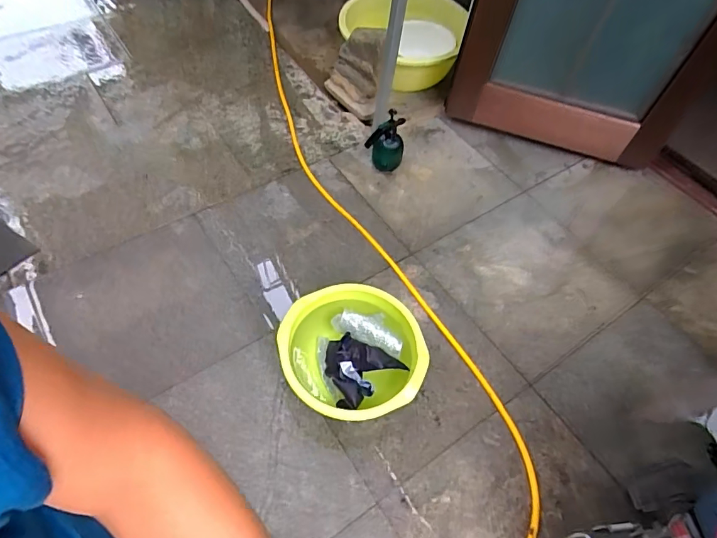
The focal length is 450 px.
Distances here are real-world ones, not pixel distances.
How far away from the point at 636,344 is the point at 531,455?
0.558 meters

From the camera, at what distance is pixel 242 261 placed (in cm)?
151.6

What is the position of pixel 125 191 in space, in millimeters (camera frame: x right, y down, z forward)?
(-829, -277, 1609)

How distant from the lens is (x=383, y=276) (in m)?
1.577

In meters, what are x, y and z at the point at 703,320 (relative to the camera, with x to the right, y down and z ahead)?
(1.223, 0.182, 1.602)

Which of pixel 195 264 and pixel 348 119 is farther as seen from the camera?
pixel 348 119

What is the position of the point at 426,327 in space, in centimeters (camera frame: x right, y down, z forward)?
(22.3, 19.3, 148.5)

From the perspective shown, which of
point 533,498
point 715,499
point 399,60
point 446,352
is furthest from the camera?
point 399,60

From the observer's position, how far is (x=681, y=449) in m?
1.284

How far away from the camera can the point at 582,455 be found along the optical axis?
1294 millimetres

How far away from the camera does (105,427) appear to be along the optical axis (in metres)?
0.283

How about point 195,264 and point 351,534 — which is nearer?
point 351,534

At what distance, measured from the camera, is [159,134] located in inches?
70.64

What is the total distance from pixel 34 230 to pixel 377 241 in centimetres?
120.1

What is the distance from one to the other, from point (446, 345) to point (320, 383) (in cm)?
43.5

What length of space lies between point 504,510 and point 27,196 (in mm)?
1883

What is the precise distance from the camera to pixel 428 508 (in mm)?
1174

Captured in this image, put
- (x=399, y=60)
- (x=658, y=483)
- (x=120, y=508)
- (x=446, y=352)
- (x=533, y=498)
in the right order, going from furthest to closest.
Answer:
1. (x=399, y=60)
2. (x=446, y=352)
3. (x=533, y=498)
4. (x=658, y=483)
5. (x=120, y=508)

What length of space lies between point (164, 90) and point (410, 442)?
1.685m

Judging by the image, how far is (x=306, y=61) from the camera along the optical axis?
207.5 centimetres

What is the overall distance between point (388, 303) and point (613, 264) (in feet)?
3.180

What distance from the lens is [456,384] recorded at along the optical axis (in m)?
1.384

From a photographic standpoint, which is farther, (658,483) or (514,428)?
(514,428)
